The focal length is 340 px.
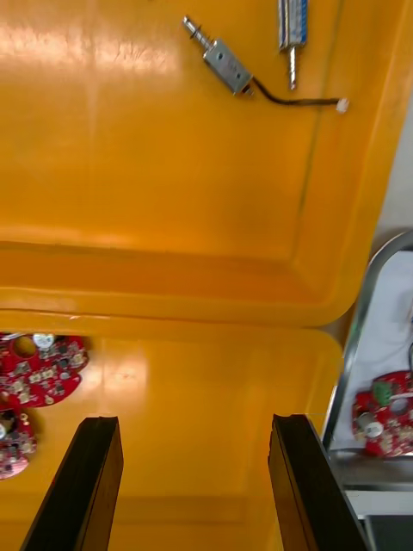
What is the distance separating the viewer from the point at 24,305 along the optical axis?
19.8 cm

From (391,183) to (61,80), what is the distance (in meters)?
0.240

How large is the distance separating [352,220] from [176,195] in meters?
0.118

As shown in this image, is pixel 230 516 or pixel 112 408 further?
pixel 230 516

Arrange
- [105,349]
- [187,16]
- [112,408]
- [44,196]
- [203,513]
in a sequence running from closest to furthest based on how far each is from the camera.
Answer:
[187,16]
[44,196]
[105,349]
[112,408]
[203,513]

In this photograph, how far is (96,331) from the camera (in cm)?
20.5

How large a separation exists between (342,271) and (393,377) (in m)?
0.176

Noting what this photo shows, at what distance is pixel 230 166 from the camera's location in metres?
0.238

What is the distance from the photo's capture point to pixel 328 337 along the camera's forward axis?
0.214m

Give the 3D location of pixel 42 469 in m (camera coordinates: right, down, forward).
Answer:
(-0.152, 0.197, 0.326)

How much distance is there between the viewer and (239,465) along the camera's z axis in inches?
13.31

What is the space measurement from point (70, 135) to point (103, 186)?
3.9cm

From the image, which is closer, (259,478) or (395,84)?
(395,84)

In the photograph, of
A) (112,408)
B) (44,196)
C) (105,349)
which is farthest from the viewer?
(112,408)

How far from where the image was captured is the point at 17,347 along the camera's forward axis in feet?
0.901

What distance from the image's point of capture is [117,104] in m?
0.221

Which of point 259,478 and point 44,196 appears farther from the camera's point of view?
point 259,478

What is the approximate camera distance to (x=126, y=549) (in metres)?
0.339

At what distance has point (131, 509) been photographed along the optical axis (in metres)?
0.352

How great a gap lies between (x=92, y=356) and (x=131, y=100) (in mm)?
201

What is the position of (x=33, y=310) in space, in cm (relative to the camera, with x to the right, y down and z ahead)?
(-9.7, 2.6, 19.9)

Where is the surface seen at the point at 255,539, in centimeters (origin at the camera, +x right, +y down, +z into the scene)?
(5.5, 26.1, 32.1)

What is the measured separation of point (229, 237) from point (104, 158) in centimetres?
10.5
